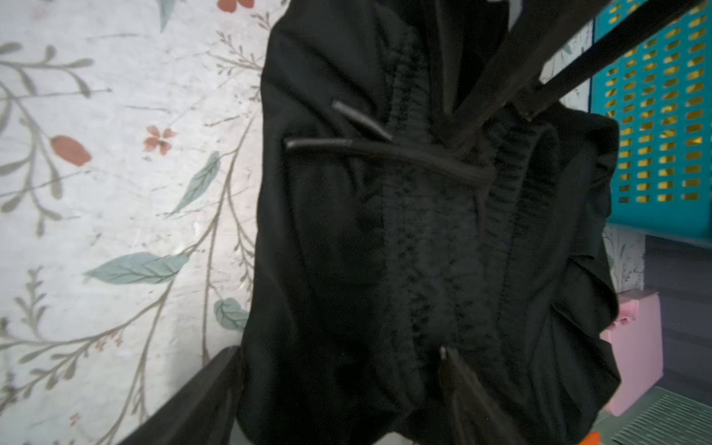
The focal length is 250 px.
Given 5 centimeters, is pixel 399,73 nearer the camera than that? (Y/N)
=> N
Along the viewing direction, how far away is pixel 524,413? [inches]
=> 2.6
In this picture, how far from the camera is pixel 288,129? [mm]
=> 105
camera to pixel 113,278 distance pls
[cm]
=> 9.3
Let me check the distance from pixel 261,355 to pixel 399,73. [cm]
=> 12.1
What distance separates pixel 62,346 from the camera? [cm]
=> 8.7
